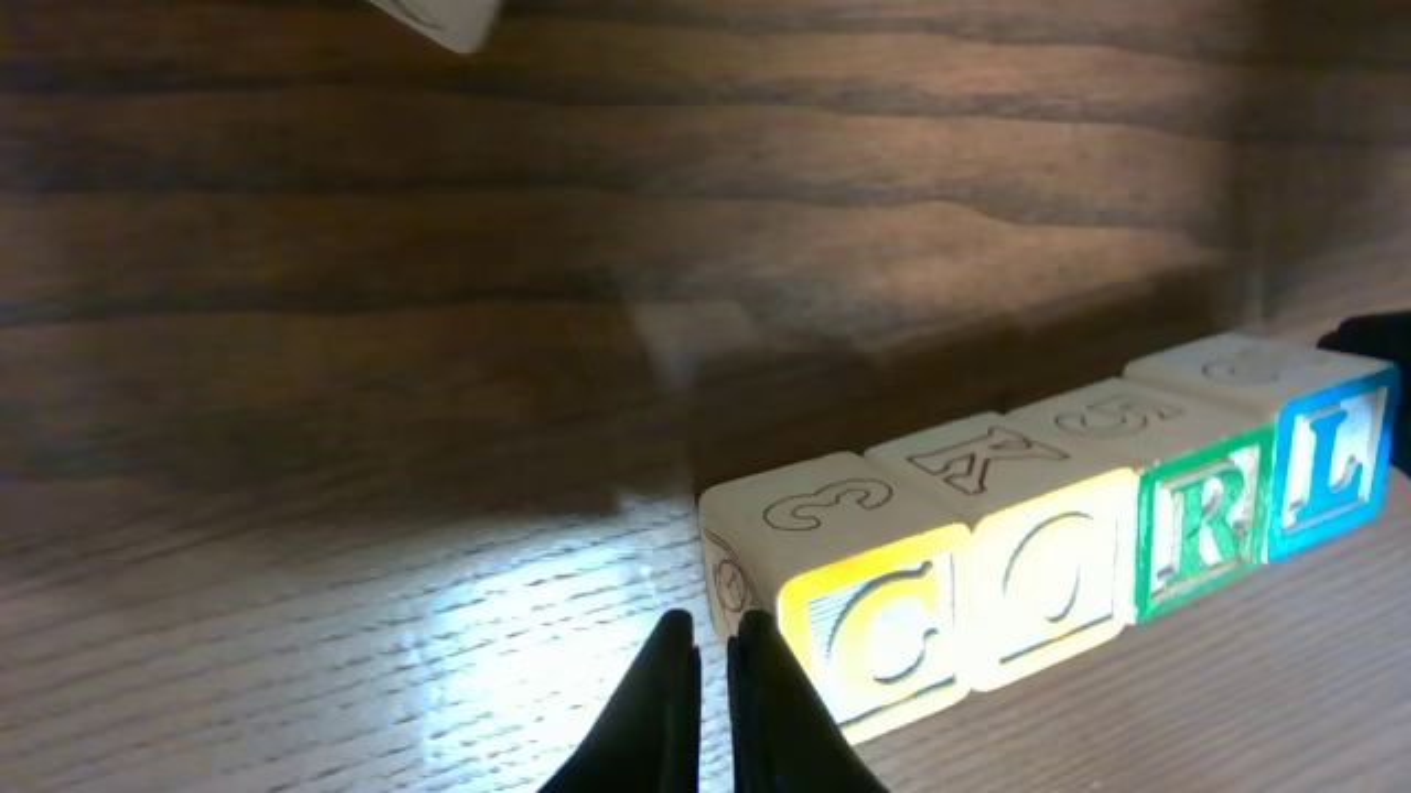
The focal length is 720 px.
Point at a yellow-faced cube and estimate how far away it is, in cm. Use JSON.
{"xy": [1041, 494], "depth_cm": 10.0}
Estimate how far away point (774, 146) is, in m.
0.105
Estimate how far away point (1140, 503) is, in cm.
10.6
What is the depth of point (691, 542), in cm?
11.7
